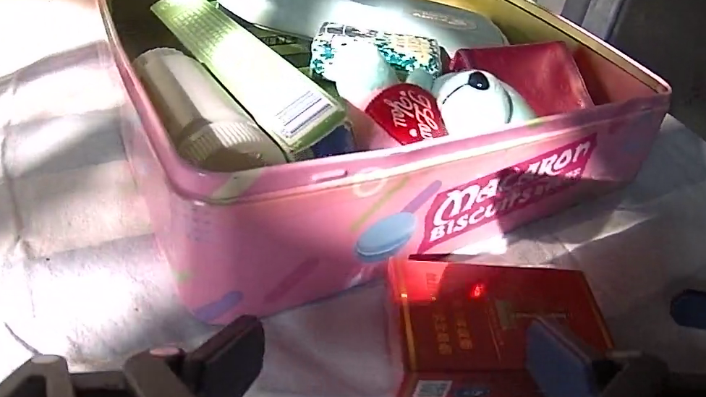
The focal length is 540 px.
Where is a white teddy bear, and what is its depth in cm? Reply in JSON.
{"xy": [473, 100], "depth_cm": 24.3}
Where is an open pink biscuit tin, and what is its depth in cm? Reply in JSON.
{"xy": [292, 234], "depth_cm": 19.1}
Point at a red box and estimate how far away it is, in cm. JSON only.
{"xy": [480, 321], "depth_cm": 19.9}
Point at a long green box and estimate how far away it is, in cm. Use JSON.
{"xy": [249, 64], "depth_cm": 26.3}
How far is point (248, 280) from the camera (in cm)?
19.5
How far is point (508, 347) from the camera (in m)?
0.19
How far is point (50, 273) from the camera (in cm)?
20.2
